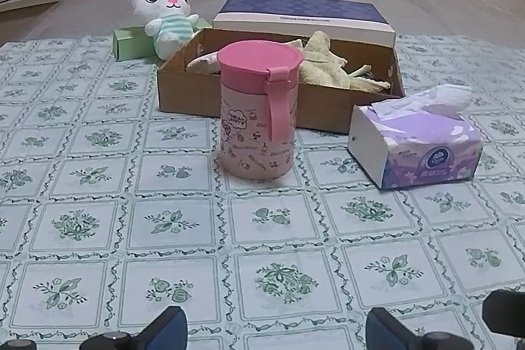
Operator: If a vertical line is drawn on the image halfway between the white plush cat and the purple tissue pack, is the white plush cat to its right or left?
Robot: Left
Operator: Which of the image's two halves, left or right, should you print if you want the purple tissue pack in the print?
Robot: Right
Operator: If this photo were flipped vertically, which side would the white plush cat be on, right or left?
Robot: Left
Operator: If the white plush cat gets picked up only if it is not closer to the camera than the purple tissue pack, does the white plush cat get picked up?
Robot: Yes
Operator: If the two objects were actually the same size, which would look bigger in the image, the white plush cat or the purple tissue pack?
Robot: The purple tissue pack
